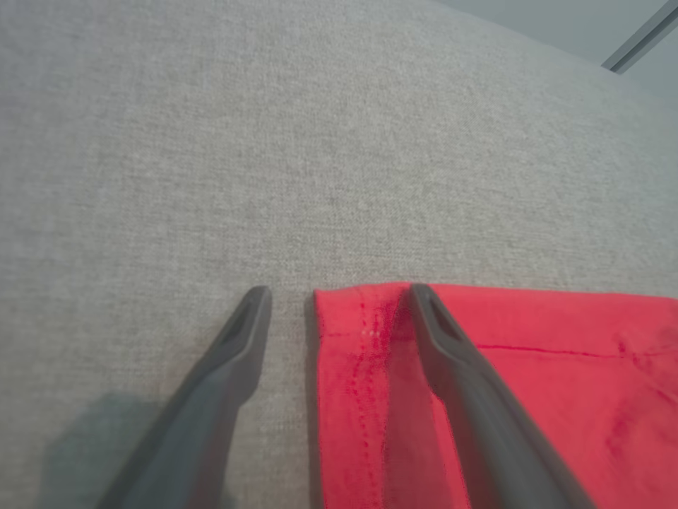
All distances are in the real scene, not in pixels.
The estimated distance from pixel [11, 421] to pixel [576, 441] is 15.7 cm.
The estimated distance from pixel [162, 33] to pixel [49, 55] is 3.9 cm.
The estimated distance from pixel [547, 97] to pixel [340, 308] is 20.4 cm.
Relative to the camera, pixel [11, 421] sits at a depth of 6.9 cm.
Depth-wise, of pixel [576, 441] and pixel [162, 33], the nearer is pixel [576, 441].
